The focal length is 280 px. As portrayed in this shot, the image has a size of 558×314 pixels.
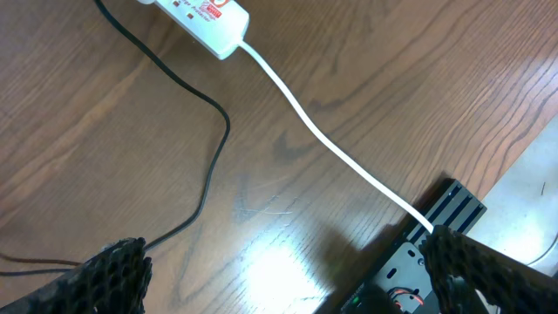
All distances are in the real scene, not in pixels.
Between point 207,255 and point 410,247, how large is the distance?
10.08 inches

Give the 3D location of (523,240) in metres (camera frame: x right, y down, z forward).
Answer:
(0.346, 0.118, 0.392)

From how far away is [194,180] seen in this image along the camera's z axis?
1.190 feet

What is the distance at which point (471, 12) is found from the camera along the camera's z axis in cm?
38.6

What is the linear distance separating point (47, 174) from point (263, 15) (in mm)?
340

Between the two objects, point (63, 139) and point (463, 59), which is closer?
point (63, 139)

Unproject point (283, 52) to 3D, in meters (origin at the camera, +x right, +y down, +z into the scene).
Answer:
(0.010, -0.135, 0.369)

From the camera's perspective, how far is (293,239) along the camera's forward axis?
0.370 meters

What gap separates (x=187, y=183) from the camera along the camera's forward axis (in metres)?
0.362

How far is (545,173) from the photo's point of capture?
39.2 centimetres

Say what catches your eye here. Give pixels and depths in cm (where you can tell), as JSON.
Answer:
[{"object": "black rail", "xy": [449, 209], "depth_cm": 36.8}, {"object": "charger cable", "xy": [228, 125]}]

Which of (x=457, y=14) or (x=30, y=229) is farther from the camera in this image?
(x=457, y=14)

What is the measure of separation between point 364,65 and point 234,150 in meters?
0.205

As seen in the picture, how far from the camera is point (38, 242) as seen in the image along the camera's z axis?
35.0 centimetres

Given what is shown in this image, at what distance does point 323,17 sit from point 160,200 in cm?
31.8

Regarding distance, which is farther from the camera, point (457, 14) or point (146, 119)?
point (457, 14)

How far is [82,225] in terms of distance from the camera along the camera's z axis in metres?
0.354

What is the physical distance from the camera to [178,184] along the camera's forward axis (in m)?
0.361
